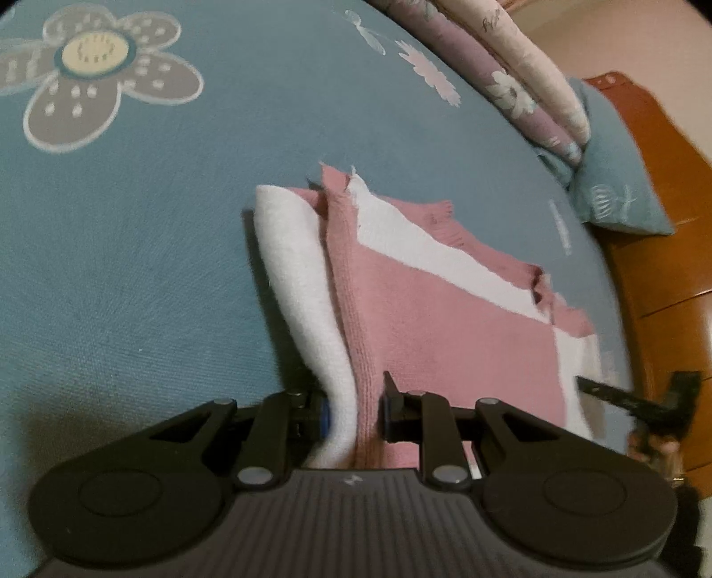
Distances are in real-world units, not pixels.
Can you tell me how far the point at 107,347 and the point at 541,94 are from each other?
0.94 m

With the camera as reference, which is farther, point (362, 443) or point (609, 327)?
point (609, 327)

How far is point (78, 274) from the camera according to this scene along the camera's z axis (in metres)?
0.09

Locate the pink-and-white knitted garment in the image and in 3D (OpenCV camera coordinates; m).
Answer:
(401,285), at (0.027, -0.008, 0.183)

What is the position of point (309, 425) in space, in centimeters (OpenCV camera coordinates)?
(-1.4, 4.0, 10.0)

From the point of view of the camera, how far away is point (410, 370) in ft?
0.56

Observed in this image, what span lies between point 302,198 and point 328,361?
75 mm

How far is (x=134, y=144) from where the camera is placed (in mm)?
117

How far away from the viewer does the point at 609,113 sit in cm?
74.4

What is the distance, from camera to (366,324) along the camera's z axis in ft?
0.47

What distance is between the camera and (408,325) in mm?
179

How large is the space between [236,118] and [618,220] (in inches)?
41.35

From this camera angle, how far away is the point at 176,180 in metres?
0.13

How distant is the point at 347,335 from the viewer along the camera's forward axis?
0.13 m

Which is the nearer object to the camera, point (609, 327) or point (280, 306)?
point (280, 306)

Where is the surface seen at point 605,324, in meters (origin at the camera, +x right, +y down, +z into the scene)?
(0.580, 0.057, 0.596)

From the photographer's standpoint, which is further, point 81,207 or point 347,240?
point 347,240

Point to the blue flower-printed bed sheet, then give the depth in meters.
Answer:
(134,222), 0.109 meters

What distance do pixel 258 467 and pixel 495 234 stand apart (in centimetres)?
31.3
